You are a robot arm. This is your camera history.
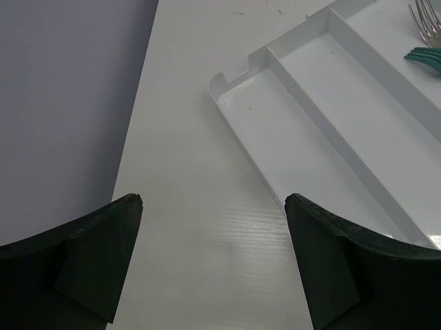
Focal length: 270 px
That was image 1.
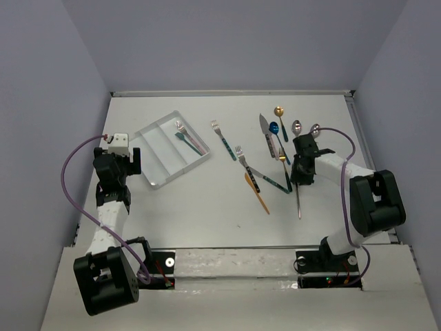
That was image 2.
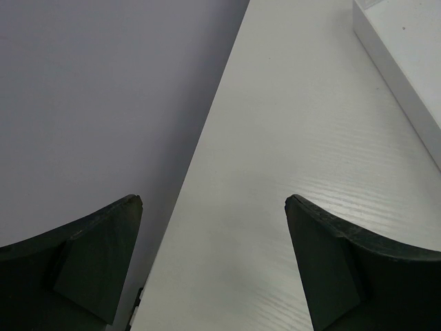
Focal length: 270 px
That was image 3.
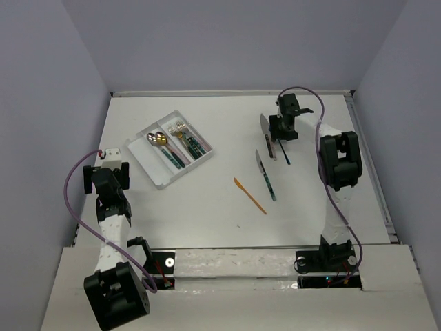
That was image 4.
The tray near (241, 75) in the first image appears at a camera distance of 30.8cm.
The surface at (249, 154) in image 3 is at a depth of 25.6cm.
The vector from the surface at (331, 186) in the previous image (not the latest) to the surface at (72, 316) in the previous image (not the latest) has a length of 19.4cm.
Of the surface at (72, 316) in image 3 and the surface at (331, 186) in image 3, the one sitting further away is the surface at (331, 186) in image 3.
